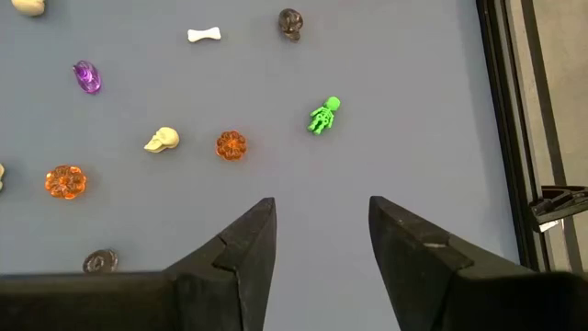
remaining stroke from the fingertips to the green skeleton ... 15.1 centimetres
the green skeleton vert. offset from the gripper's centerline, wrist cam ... 0.7 centimetres up
